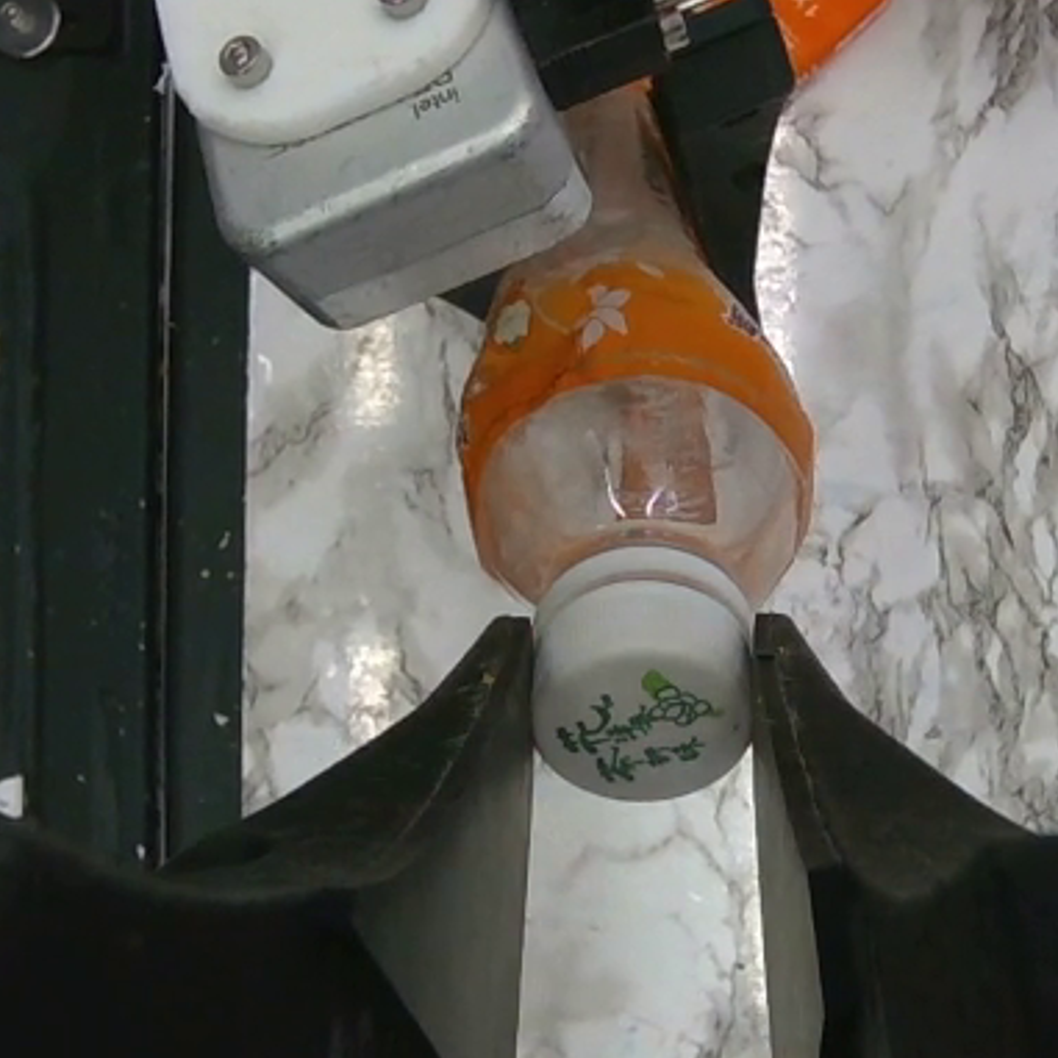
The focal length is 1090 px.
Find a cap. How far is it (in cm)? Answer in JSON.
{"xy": [645, 628], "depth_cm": 13.3}
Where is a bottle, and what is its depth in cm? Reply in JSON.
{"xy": [634, 423], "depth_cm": 15.7}
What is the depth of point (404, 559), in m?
0.430
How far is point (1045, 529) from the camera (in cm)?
44.0
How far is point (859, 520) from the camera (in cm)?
43.7
